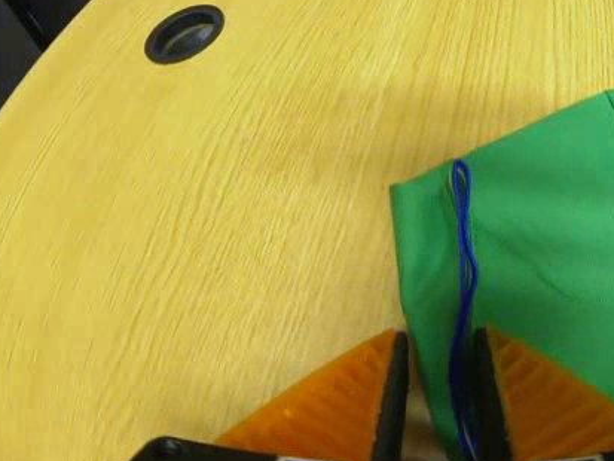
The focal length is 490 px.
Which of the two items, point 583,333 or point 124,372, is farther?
point 124,372

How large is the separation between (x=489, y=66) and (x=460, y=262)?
11.0 centimetres

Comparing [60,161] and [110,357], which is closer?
[110,357]

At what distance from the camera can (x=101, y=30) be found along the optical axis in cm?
29.7

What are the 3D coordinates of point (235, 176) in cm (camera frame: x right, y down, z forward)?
(-3.2, -2.5, 20.5)

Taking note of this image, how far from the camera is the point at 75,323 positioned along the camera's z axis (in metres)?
0.190

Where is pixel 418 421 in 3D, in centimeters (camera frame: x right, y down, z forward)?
(3.1, 7.3, 14.4)

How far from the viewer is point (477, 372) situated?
0.405ft

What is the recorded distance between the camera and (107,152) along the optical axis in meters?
0.234

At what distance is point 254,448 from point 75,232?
163mm

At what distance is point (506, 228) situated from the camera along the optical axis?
0.157 meters

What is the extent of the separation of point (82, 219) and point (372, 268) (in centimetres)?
14.4

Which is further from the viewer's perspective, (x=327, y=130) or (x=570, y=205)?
(x=327, y=130)

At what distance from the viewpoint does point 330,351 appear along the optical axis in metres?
0.158

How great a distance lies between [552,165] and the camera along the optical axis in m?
0.161

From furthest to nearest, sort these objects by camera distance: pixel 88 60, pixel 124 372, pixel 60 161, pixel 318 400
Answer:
pixel 88 60 > pixel 60 161 > pixel 124 372 > pixel 318 400

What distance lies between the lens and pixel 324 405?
112 millimetres

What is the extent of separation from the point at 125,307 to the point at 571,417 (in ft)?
0.545

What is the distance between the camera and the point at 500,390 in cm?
10.6

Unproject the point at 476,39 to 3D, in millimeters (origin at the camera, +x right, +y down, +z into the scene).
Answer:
(80, -107, 205)

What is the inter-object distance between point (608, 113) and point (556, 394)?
0.451 feet

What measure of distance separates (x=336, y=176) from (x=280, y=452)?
128mm

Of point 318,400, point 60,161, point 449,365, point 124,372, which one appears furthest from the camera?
point 60,161
